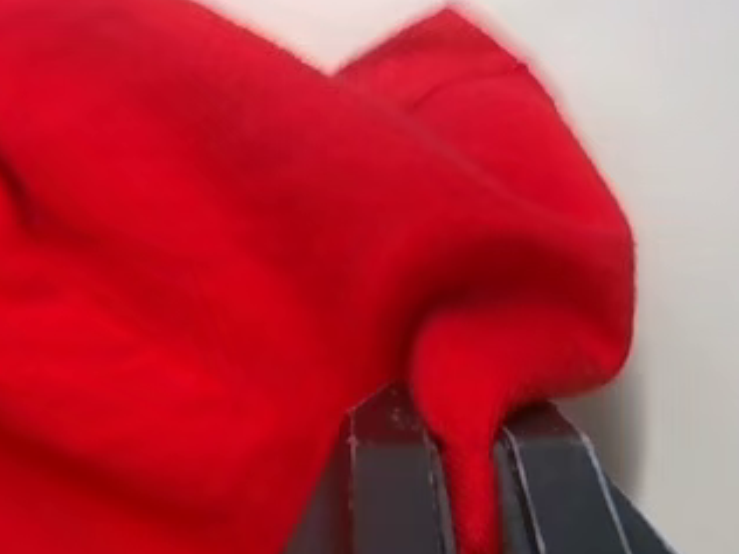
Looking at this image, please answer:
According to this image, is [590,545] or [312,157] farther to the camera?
[312,157]

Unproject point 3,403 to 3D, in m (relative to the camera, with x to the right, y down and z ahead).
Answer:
(-0.044, 0.015, 0.107)

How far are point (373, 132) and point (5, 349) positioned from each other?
0.05m

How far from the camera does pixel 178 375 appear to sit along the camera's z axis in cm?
11.0

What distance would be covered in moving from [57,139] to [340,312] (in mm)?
48

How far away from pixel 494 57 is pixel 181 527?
0.235 ft

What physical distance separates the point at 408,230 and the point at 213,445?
0.03m

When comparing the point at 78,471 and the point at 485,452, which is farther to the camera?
the point at 78,471

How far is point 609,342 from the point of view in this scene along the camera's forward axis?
9.2 cm

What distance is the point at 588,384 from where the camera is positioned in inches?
3.51

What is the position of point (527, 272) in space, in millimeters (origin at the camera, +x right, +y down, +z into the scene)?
(15, 0, 89)

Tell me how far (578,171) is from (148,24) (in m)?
0.06

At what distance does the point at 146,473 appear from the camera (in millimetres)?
102

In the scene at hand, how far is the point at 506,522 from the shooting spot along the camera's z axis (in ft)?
0.22

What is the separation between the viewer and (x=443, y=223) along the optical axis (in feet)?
0.30

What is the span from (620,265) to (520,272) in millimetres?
12

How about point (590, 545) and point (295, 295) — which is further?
point (295, 295)

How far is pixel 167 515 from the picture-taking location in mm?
100

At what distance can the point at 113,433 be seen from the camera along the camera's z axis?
10.6cm

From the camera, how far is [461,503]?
7.2 cm

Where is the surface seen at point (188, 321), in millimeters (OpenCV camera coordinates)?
(-22, 5, 111)
